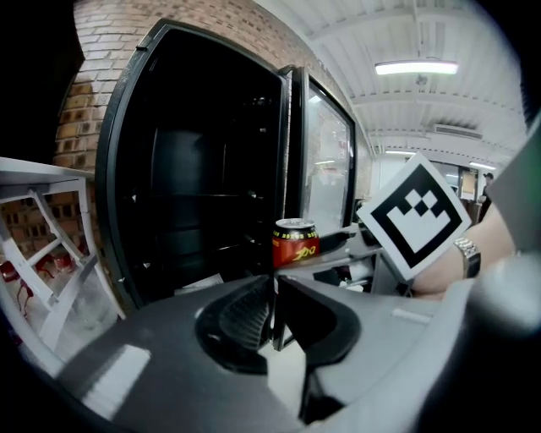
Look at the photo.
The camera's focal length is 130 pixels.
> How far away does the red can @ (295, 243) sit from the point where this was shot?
5.7 inches, roughly.
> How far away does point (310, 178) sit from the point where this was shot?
13.3 inches, roughly.
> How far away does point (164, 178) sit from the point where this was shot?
14.3 inches, roughly.
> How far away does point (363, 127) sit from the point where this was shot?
99.2 inches, roughly.
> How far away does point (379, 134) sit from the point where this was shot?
105.9 inches, roughly.
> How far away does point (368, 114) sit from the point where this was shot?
86.3 inches, roughly.
